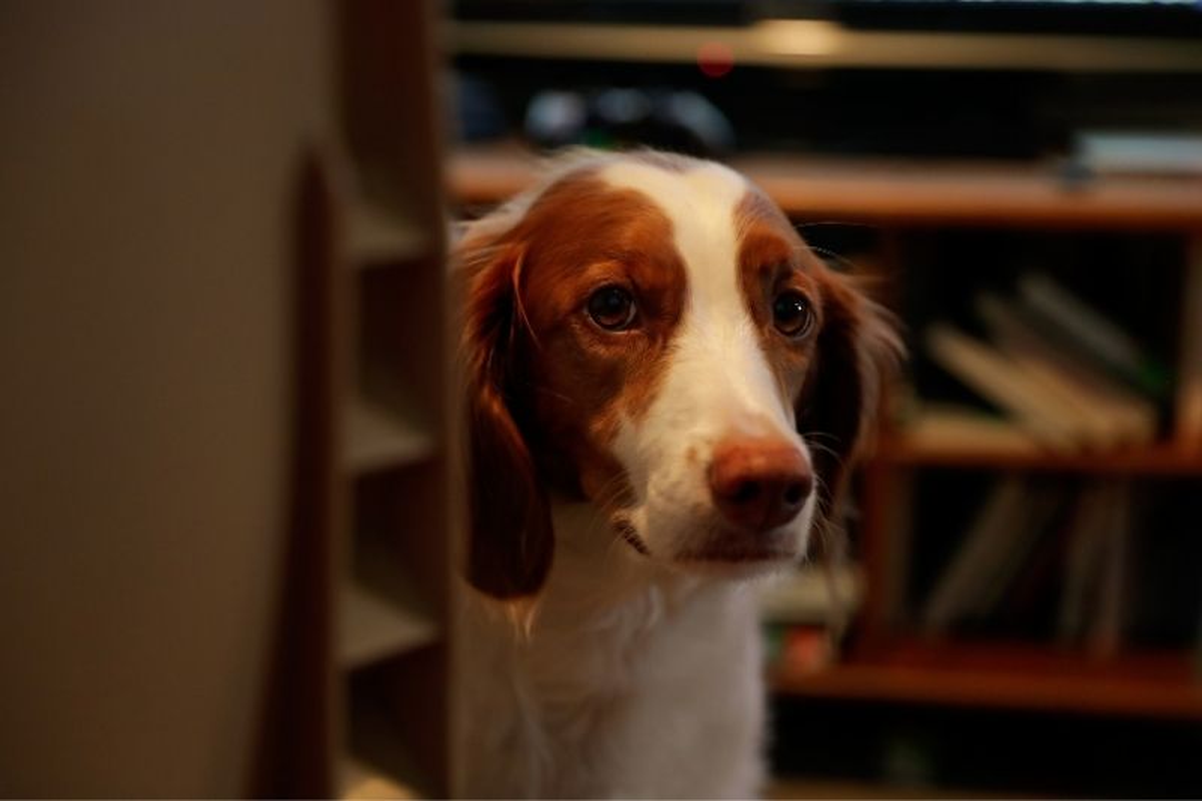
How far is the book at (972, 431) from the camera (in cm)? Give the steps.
Opposite edges: (901, 431), (1037, 440)
Physical span ≈ 16.2 cm
Span in pixels = sqrt((1037 - 901)^2 + (440 - 431)^2) = 136 px
Focal length ≈ 1380 px
Depth = focal length * physical span / span in pixels = 1380 * 16.2 / 136 = 164.4 cm
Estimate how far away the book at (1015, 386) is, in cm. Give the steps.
Opposite edges: (928, 328), (1085, 445)
Physical span ≈ 23.1 cm
Span in pixels = sqrt((1085 - 928)^2 + (445 - 328)^2) = 196 px
Depth = focal length * physical span / span in pixels = 1380 * 23.1 / 196 = 162.6 cm
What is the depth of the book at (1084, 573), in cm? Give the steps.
Opposite edges: (1097, 482), (1078, 644)
Physical span ≈ 20.3 cm
Span in pixels = sqrt((1097 - 1078)^2 + (644 - 482)^2) = 163 px
Depth = focal length * physical span / span in pixels = 1380 * 20.3 / 163 = 171.9 cm
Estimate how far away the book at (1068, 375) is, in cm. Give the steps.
Opposite edges: (977, 295), (1155, 438)
Physical span ≈ 27.0 cm
Span in pixels = sqrt((1155 - 977)^2 + (438 - 295)^2) = 228 px
Depth = focal length * physical span / span in pixels = 1380 * 27.0 / 228 = 163.4 cm
